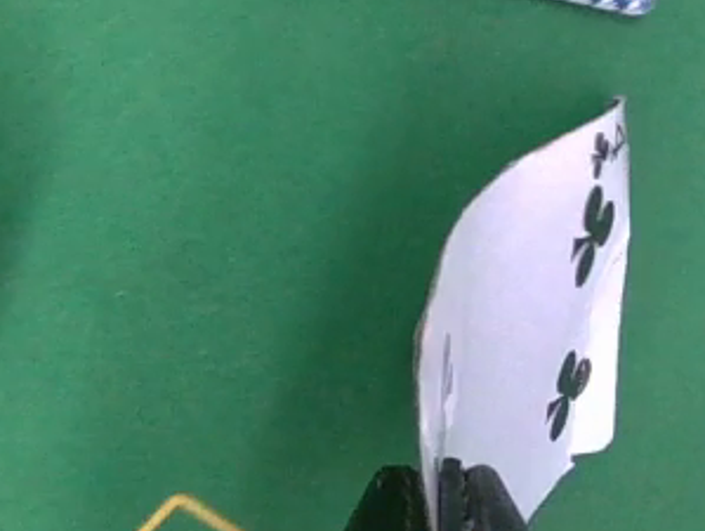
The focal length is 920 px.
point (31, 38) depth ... 10 centimetres
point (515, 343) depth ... 12 centimetres
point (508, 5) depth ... 12 centimetres
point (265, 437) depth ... 13 centimetres
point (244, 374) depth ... 13 centimetres
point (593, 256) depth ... 13 centimetres
